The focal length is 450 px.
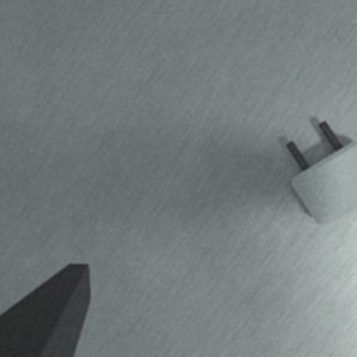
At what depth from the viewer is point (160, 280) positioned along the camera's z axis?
10.31 inches

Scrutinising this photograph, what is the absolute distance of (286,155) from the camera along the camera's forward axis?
240 millimetres

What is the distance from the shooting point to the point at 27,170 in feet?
0.94

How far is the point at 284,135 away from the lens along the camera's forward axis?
24.0 cm

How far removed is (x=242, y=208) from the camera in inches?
9.73

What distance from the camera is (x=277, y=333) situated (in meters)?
0.24

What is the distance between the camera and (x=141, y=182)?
26.4 centimetres

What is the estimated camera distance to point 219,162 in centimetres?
25.0
